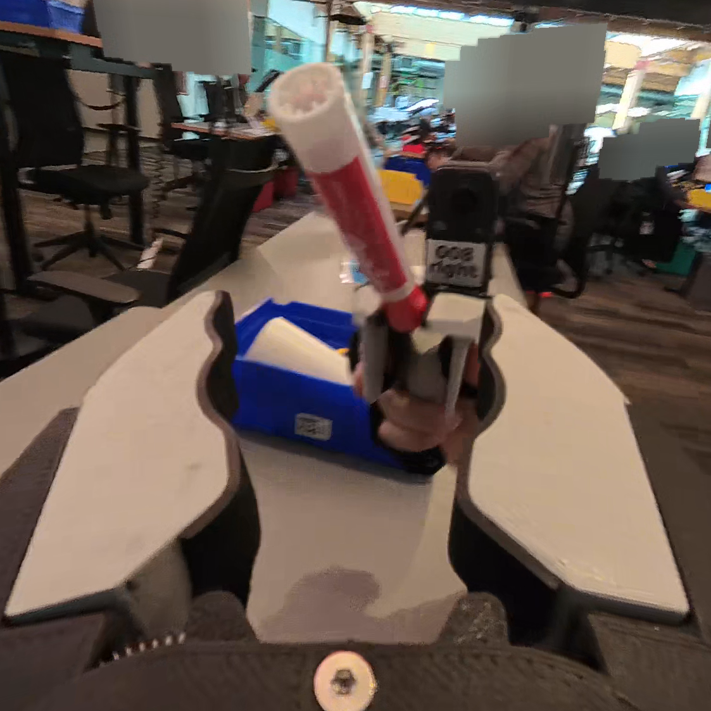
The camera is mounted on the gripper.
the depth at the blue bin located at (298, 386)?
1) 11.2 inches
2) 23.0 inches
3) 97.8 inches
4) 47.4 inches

2

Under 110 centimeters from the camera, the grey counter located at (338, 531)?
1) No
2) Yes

2

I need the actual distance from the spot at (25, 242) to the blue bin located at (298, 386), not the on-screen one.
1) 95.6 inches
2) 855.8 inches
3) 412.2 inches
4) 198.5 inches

1

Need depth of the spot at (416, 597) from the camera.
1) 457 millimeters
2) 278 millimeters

1

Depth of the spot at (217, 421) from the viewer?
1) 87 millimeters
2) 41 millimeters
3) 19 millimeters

1

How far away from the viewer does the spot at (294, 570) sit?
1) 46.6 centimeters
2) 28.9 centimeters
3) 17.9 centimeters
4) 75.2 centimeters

1

